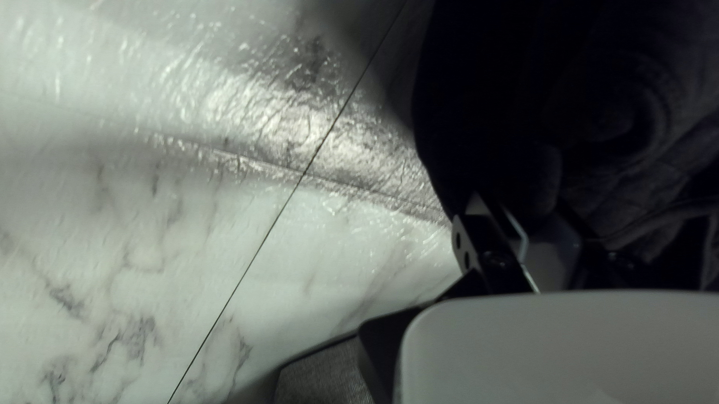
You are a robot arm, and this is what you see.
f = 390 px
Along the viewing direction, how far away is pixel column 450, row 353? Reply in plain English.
Pixel column 450, row 353 sits about 7.0 cm away.
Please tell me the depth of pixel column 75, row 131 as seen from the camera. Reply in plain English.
Maybe 16.4 cm.
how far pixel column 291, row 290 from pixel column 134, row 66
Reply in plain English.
Looks like 18.8 cm.
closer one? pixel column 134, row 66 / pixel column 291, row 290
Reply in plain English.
The nearer one is pixel column 134, row 66.
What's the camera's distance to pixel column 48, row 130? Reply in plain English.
Roughly 15.9 cm from the viewpoint.
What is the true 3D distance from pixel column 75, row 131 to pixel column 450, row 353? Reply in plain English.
My estimate is 17.1 cm.
